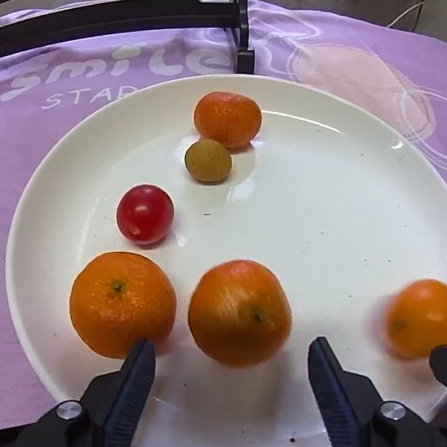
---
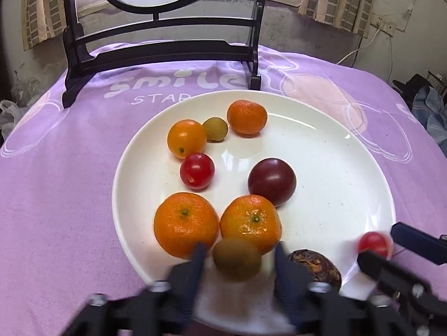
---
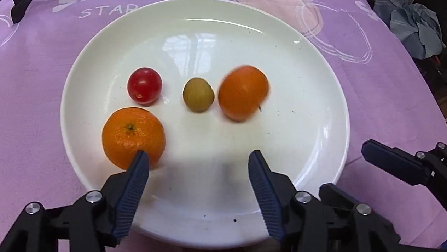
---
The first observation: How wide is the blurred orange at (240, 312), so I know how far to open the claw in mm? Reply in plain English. roughly 38 millimeters
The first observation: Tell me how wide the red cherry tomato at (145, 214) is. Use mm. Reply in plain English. Roughly 29 millimeters.
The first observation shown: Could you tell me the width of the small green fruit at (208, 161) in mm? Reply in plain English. The small green fruit at (208, 161): about 28 millimeters.
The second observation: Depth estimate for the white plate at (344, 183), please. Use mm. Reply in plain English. 205 millimeters from the camera.
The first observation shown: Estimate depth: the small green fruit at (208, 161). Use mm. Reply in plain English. Somewhere near 190 millimeters.
